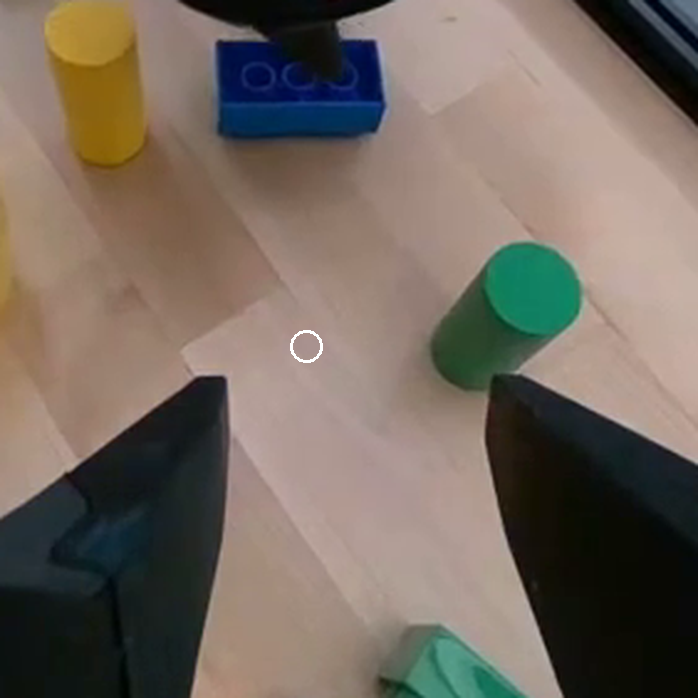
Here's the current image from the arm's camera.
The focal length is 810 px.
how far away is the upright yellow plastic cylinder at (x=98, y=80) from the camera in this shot 26.4 centimetres
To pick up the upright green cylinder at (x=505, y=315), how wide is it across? 2.9 centimetres
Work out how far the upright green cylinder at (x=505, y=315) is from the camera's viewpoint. 23.5 centimetres
